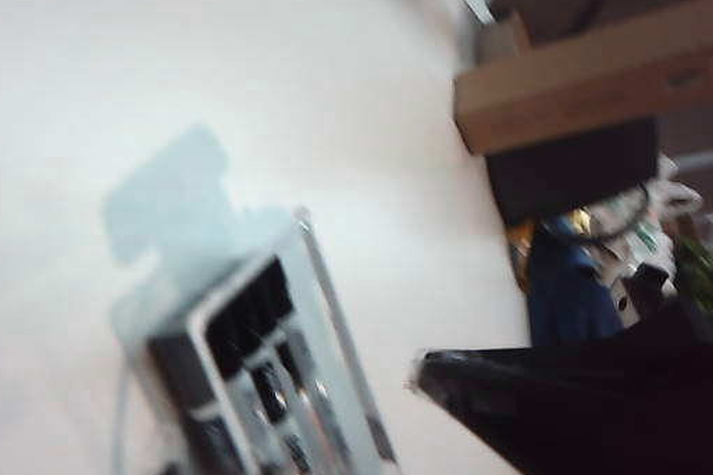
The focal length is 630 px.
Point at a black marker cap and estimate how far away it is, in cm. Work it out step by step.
Position in the image: (174, 352)
Opposite edges: (167, 337), (199, 406)
Size in the image = sqrt((199 - 167)^2 + (406 - 337)^2) = 76 px
Actual size: about 2.8 cm
Depth = focal length * actual size / size in the image = 630 * 2.8 / 76 = 23.2 cm
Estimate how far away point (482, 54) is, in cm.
77.6
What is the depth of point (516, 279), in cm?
74.2
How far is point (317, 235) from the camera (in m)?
0.348
